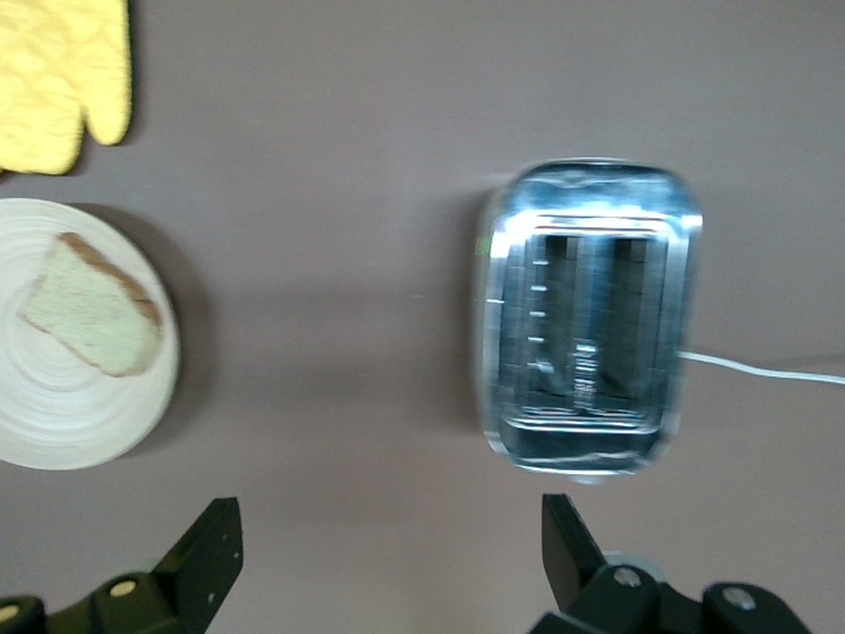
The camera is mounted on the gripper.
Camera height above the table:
56.4 cm.
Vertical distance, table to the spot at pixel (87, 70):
1.6 cm.
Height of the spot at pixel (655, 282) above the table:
17.3 cm.
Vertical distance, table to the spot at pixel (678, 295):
17.4 cm.
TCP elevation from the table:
41.3 cm.
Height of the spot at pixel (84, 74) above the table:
1.6 cm.
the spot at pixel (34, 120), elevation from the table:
2.2 cm.
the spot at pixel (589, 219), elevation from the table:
18.3 cm.
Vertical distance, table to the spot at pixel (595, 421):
17.5 cm.
